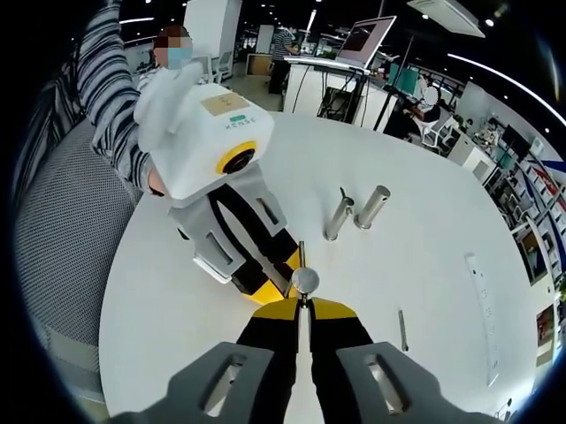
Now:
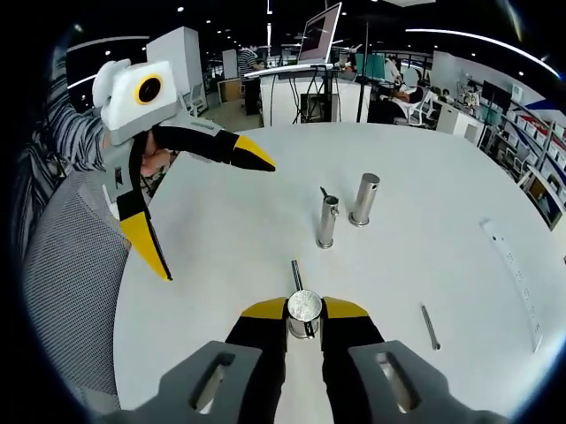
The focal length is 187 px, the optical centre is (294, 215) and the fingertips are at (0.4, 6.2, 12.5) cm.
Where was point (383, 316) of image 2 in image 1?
[365, 313]
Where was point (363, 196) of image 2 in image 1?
[372, 204]
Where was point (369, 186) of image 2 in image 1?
[380, 197]
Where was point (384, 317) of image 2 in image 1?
[366, 313]
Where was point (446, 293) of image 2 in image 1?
[421, 306]
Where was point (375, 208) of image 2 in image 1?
[379, 217]
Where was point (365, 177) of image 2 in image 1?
[379, 189]
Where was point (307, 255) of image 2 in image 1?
[313, 241]
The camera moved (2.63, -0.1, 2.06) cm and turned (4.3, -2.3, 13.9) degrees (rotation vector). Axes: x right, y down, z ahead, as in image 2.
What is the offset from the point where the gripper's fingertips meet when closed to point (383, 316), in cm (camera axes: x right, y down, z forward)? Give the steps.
Match in image 1: (365, 313)
Lens distortion: noticeable, but triangulation still works here
Without the rotation = (365, 313) rotated by (-4.3, 2.3, -13.9) degrees = (401, 311)
Parallax in x = 401 − 383 = 18 px
Pixels from centre = 401 − 294 = 107 px
Depth = (focal length × move right − pixels from centre × move ahead) / parallax = (187 × 2.63 − 107 × 2.06) / 18 = (491.81 − 220.42) / 18 = 271.39 / 18 = 15.1 cm
Right of the camera ≈ 8.8 cm
Down from the camera ≈ 10.0 cm
From the fingertips = (right, down, depth) − fingertips = (8.8, 10.0, 15.1) − (0.4, 6.2, 12.5) = (8.4, 3.8, 2.6) cm
If I closed now, would that point be between the fingertips? no
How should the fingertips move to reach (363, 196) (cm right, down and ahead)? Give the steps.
Match in image 1: (372, 204)
Lens distortion: too large to triangulate
Estimated depth ≈ 19.4 cm
Right of the camera ≈ 7.5 cm
Down from the camera ≈ -2.1 cm
From the fingertips = (right, down, depth) − fingertips = (7.5, -2.1, 19.4) − (0.4, 6.2, 12.5) = (7.1, -8.3, 6.9) cm
If I closed now, would that point be between the fingertips? no
